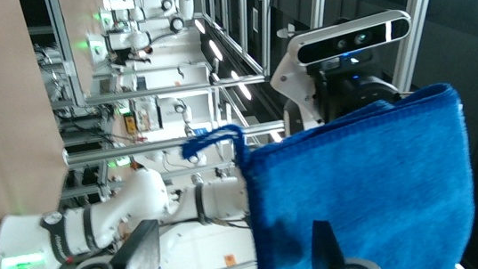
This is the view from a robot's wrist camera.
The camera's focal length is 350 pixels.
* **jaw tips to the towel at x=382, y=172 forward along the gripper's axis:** 1.3 centimeters
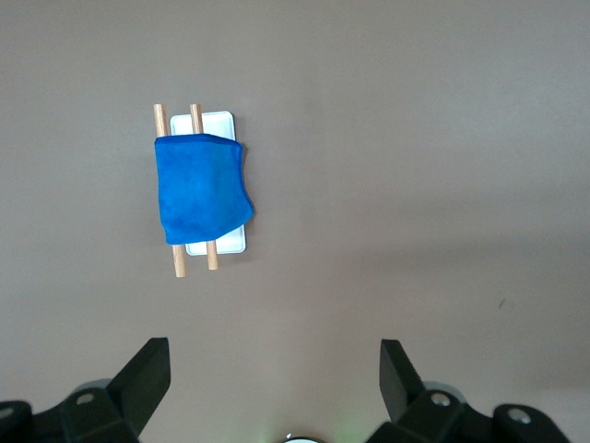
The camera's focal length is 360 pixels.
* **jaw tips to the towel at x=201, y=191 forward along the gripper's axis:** 34.8 centimeters
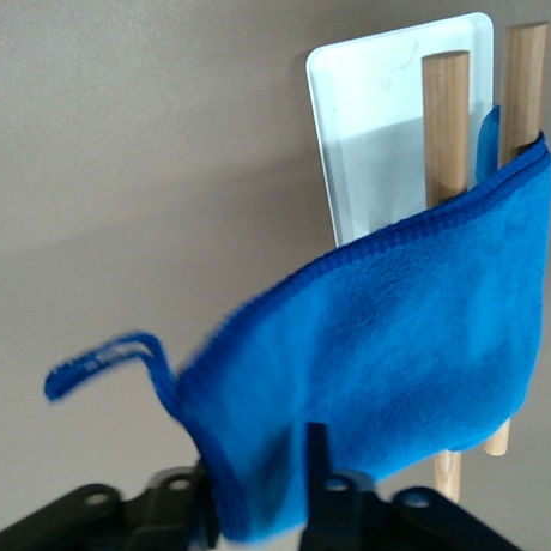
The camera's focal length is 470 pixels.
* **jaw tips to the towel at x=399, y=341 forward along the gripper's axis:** 1.7 centimeters
